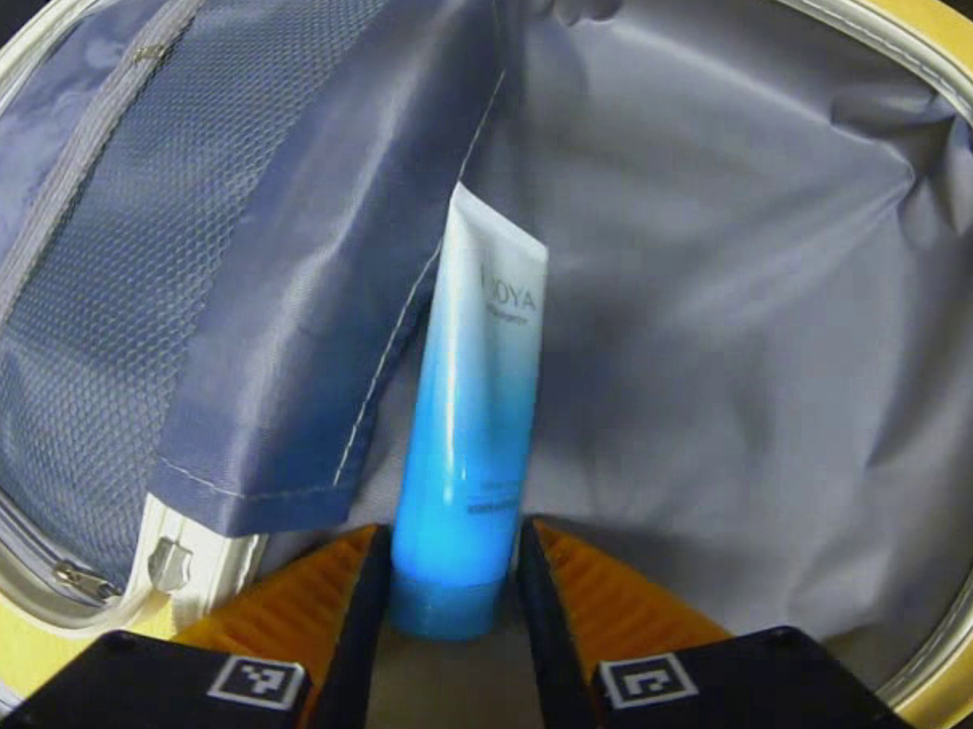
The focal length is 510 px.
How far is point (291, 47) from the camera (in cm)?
14.0
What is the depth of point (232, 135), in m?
0.134
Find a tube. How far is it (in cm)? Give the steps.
Pixel: (477, 379)
Opposite edges: (415, 407), (530, 426)
Span in pixels = sqrt((530 - 415)^2 + (426 - 407)^2) = 117 px
Real span ≈ 2.8 cm
Distance = focal length * real span / span in pixels = 510 * 2.8 / 117 = 12.2 cm
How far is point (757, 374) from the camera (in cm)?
14.2
